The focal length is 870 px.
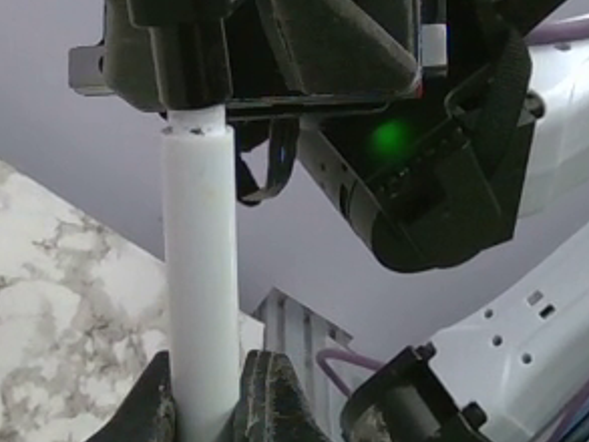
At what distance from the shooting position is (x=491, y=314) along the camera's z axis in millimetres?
473

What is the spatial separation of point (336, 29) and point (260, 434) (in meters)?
0.06

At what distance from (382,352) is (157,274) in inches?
9.63

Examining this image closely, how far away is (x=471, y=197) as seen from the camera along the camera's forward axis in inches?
11.81

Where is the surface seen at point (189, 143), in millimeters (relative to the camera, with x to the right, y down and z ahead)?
(-13, -9, 104)

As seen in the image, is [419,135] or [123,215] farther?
[123,215]

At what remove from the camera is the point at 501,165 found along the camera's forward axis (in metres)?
0.31

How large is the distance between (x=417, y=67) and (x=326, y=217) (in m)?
0.61

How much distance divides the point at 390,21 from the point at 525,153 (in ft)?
0.56

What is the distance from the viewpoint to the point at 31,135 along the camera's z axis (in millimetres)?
734

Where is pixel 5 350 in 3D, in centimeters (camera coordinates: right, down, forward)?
(-17.2, 7.7, 50.7)

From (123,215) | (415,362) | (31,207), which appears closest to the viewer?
(415,362)

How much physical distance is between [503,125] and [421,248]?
0.166 ft

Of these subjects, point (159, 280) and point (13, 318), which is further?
point (159, 280)

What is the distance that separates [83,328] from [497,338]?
273mm

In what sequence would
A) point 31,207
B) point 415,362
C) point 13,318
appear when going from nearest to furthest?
point 415,362
point 13,318
point 31,207

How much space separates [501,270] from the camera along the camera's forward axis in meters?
0.80

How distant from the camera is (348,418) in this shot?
0.49 metres

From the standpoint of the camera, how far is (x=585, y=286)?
0.45 metres

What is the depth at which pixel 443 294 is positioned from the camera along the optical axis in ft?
2.64

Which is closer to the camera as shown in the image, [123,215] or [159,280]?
[159,280]

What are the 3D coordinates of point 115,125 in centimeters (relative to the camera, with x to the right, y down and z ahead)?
(-15.1, -8.0, 73.3)

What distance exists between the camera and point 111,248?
0.69 m
